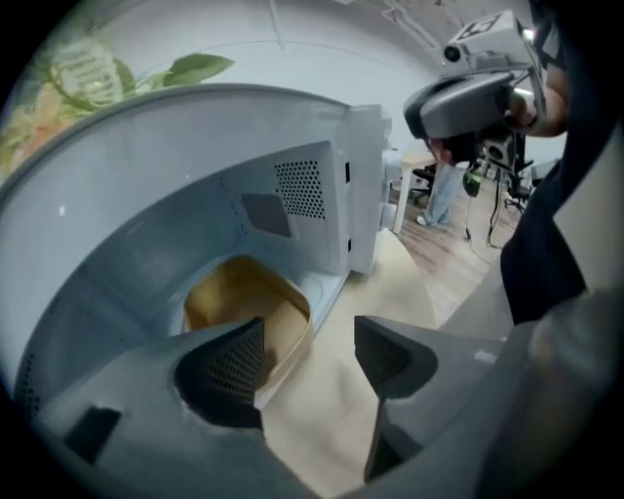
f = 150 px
- dist the shallow tan container at (245, 303) to pixel (403, 225): 70.6 in.
- pixel (422, 242) z distance from camera: 51.2 in.
- deeper object, pixel (402, 302) vs pixel (407, 230): Pixel (407, 230).
